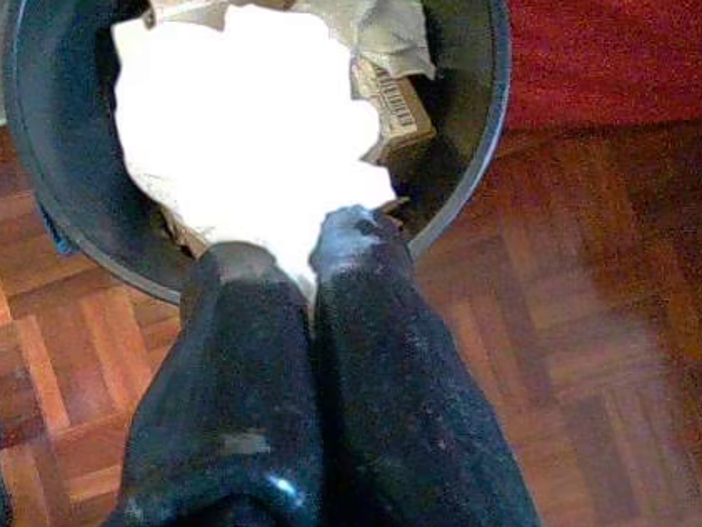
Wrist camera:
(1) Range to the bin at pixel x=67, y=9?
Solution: Depth: 418 millimeters.
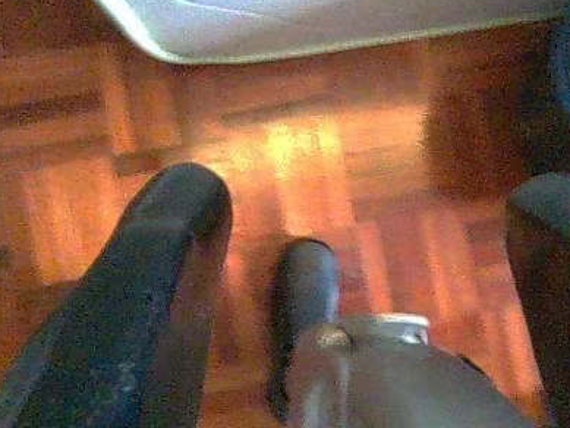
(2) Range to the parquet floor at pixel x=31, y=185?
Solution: Depth: 649 millimeters.
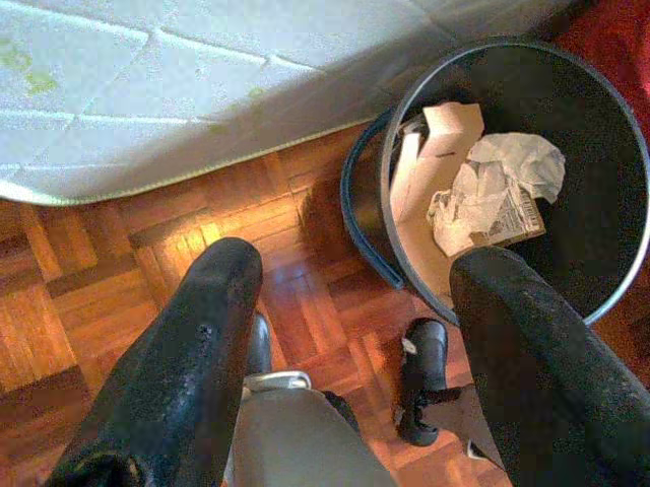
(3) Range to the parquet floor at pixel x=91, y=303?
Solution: Depth: 582 millimeters.
